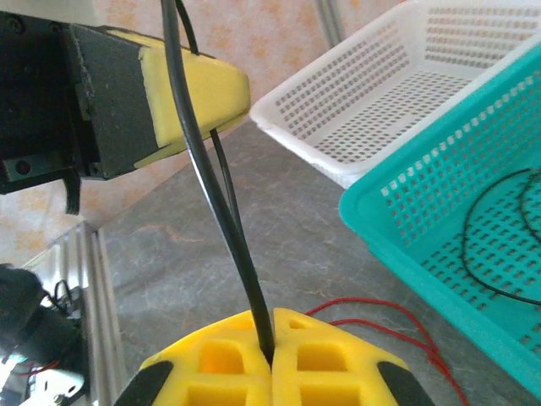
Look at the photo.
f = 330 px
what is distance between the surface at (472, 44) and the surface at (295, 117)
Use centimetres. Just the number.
27.9

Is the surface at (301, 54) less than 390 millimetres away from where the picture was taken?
no

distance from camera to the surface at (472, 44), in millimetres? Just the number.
482

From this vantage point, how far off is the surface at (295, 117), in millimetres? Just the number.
528

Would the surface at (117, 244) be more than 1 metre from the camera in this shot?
no

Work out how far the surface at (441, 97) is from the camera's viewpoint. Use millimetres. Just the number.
491

